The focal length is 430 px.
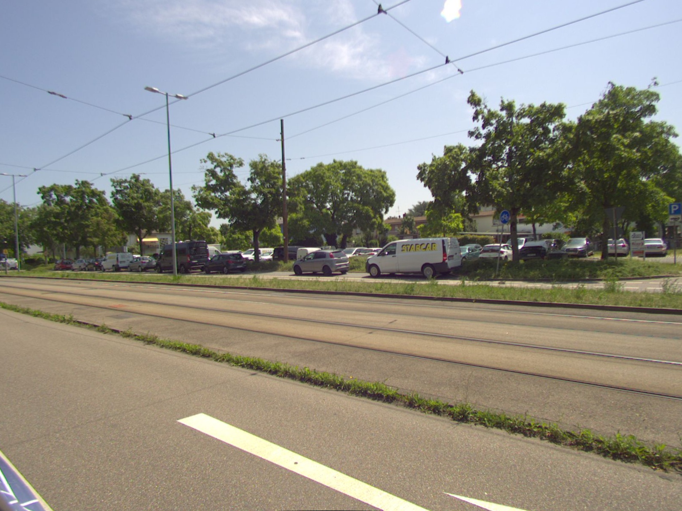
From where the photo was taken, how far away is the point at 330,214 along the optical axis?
2355 inches

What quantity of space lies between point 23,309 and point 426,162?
1842 centimetres

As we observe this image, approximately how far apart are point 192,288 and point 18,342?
34.0ft

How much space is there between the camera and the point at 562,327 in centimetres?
705

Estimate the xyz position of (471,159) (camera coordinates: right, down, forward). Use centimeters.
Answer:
(671, -482, 2205)

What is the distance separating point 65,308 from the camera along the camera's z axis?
1224 centimetres

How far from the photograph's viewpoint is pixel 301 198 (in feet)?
111

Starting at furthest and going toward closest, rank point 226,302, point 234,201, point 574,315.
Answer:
point 234,201 → point 226,302 → point 574,315

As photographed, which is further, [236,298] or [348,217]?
[348,217]

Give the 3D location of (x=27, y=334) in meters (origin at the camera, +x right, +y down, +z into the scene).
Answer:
(-6.26, 1.53, 8.36)

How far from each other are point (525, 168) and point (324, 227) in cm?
3577

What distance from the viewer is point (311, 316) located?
9.23m

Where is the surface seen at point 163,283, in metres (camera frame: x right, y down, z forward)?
(-8.67, 1.34, 20.65)

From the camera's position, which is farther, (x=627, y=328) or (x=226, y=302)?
(x=226, y=302)

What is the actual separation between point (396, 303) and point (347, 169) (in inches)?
1889

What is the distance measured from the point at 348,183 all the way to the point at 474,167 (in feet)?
123

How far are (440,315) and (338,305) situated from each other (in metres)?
2.93

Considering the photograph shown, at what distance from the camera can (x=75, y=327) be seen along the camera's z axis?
9.08 metres

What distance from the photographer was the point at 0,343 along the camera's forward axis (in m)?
7.36

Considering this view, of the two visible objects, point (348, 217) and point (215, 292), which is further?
point (348, 217)

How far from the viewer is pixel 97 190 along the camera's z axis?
6080 centimetres

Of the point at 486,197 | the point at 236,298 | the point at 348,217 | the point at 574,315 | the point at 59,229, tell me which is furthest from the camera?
the point at 59,229

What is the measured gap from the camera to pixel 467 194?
2386cm
